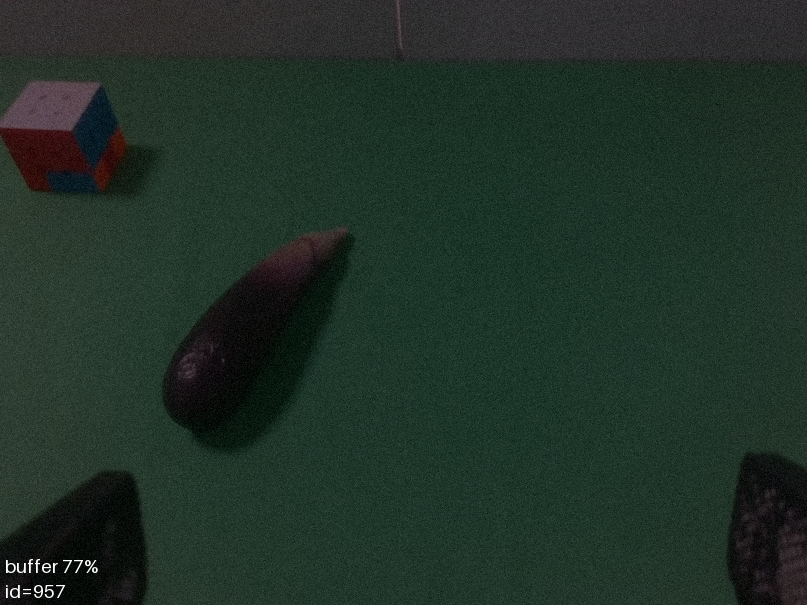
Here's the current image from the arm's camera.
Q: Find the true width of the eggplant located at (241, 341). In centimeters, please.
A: ~4.1 centimeters
